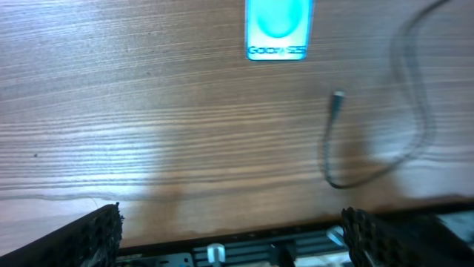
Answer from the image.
1. How much space is there between your fingertips and the phone (cm)?
about 24cm
